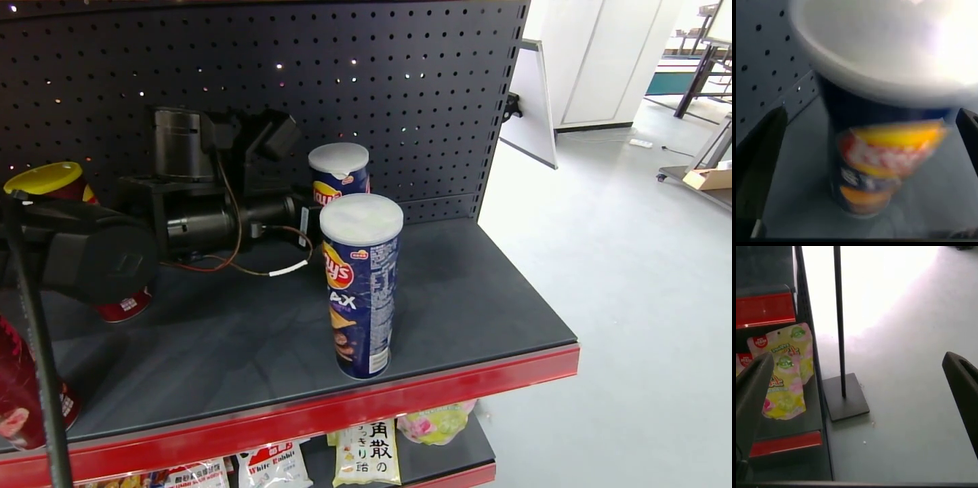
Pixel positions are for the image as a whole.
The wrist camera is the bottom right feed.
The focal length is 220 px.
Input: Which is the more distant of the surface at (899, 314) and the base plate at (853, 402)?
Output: Of the surface at (899, 314) and the base plate at (853, 402), the more distant from the viewpoint is the surface at (899, 314).
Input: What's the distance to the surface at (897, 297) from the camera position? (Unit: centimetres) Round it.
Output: In camera coordinates, the surface at (897, 297) has a depth of 184 centimetres.
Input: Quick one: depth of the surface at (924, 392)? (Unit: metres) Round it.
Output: Along the camera's viewing axis, the surface at (924, 392) is 1.30 metres out.
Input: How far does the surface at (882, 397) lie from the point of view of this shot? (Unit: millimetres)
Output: Looking through the camera, the surface at (882, 397) is about 1266 millimetres away.
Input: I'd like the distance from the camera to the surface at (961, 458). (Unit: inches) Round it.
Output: From the viewpoint of this photo, the surface at (961, 458) is 42 inches away.
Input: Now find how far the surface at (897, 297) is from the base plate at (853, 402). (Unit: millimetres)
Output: The real-world distance between the base plate at (853, 402) and the surface at (897, 297) is approximately 1059 millimetres.
